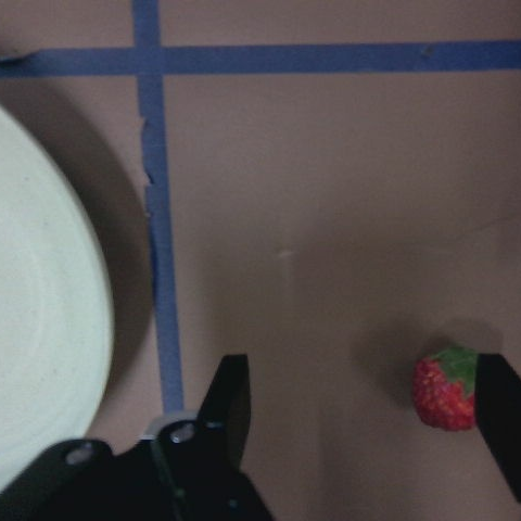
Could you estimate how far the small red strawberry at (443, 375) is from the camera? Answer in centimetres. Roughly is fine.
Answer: 19 cm
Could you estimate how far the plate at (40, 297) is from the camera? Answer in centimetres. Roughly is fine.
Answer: 20 cm
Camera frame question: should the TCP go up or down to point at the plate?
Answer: up
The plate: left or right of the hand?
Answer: left
